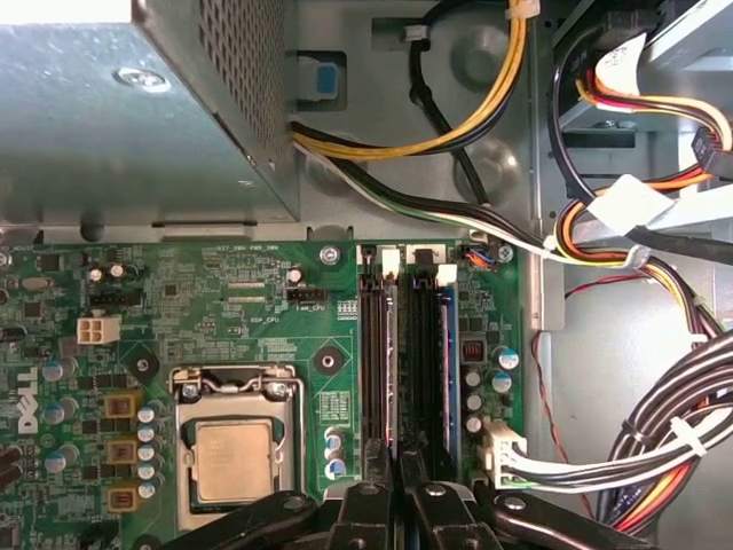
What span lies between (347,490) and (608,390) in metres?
0.16

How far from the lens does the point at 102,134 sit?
0.08 m

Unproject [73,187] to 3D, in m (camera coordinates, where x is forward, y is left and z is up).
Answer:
(0.122, 0.079, 0.025)

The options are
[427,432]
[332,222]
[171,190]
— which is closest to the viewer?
[171,190]

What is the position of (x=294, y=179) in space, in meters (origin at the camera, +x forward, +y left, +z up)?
(0.181, 0.028, 0.041)

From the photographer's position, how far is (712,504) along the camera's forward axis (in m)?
0.21

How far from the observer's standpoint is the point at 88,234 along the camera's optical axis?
190 mm

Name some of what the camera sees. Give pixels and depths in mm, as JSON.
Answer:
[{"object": "silver processor socket", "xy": [231, 460], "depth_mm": 180}, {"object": "grey perforated power-supply box", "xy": [139, 103], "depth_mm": 66}]

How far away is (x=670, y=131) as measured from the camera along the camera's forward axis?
19.9 centimetres

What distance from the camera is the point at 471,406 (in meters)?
0.18

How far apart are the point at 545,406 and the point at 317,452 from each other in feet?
0.32

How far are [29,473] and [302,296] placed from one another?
0.13m

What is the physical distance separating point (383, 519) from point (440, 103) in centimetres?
17.2

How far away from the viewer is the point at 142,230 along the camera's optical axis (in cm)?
19.2

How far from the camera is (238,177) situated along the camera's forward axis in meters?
0.11

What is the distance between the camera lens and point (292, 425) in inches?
7.18

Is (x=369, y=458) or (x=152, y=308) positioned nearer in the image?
(x=369, y=458)

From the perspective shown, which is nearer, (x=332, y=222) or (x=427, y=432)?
(x=427, y=432)
